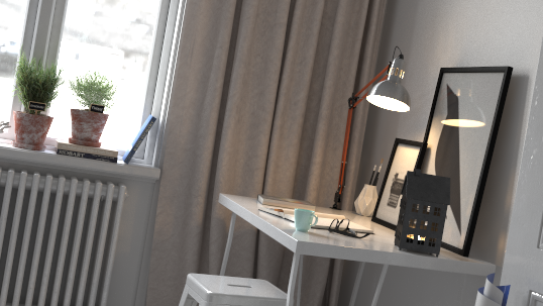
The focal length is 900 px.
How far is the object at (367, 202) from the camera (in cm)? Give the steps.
Endpoints: (371, 185), (361, 215)
Physical size: about 13.1 cm
Size in the image = sqrt((371 - 361)^2 + (215 - 185)^2) = 32 px
Distance from the camera = focal length * physical size / size in the image = 900 * 13.1 / 32 = 368.4 cm
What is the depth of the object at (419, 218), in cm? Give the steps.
Endpoints: (430, 174), (415, 252)
Physical size: about 24.4 cm
Size in the image = sqrt((430 - 415)^2 + (252 - 174)^2) = 79 px
Distance from the camera = focal length * physical size / size in the image = 900 * 24.4 / 79 = 278.0 cm
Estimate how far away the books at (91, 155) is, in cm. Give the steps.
Endpoints: (57, 148), (117, 157)
Physical size: about 25.0 cm
Size in the image = sqrt((117 - 57)^2 + (157 - 148)^2) = 61 px
Distance from the camera = focal length * physical size / size in the image = 900 * 25.0 / 61 = 368.9 cm
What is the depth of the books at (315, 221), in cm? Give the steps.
Endpoints: (260, 210), (372, 231)
Physical size: about 39.1 cm
Size in the image = sqrt((372 - 260)^2 + (231 - 210)^2) = 114 px
Distance from the camera = focal length * physical size / size in the image = 900 * 39.1 / 114 = 308.7 cm
